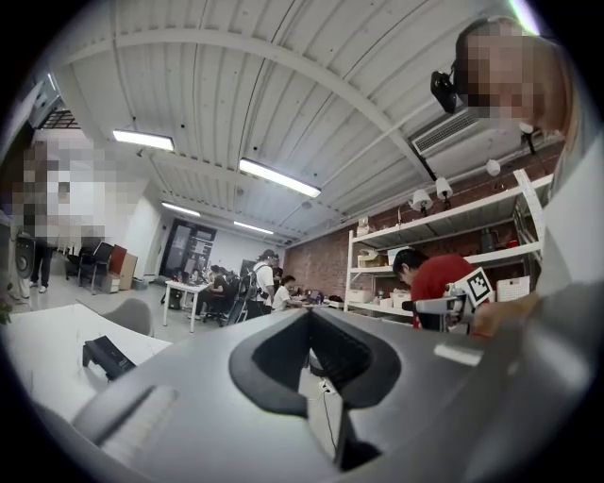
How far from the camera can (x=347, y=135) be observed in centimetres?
149.2

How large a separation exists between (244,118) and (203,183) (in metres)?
2.137

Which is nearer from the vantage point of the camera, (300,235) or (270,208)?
(270,208)

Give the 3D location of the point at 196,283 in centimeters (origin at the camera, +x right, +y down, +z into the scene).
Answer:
(-224.4, 91.9, 247.5)

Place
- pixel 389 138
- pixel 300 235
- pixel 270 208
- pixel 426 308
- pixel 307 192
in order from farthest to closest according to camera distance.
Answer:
pixel 300 235 > pixel 270 208 > pixel 307 192 > pixel 389 138 > pixel 426 308

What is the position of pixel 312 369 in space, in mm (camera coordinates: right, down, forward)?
(103, 1674, 1450)

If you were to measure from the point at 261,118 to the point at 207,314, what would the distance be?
12.734 feet

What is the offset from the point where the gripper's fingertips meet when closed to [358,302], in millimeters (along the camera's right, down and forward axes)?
(665, 744, 1540)

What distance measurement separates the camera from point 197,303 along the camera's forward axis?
8.193 ft

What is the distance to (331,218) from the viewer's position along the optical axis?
135.97 inches

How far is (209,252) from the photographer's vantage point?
4.561m

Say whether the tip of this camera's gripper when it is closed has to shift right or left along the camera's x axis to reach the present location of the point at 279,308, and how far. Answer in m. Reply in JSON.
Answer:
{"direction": "left", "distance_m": 0.489}

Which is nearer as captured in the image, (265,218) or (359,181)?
(359,181)

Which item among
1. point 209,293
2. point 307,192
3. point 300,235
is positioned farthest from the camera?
point 300,235

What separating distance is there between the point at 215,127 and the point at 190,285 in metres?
2.647

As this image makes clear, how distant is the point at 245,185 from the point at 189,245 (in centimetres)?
373.3

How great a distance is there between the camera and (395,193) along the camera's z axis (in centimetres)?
236.1

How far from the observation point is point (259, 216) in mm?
4233

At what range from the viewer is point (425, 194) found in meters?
1.223

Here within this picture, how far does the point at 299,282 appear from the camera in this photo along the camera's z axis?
4.405 meters

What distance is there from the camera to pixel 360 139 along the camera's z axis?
1.511 m

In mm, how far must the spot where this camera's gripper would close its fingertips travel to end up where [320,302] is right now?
3128

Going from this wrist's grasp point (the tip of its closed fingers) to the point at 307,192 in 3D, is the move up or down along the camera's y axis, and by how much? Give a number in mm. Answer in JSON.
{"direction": "up", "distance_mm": 775}

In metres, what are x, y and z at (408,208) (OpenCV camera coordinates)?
(1.700, -0.518, 2.017)

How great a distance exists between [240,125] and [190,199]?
3342 mm

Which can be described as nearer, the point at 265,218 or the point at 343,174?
the point at 343,174

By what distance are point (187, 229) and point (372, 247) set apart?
229.55 inches
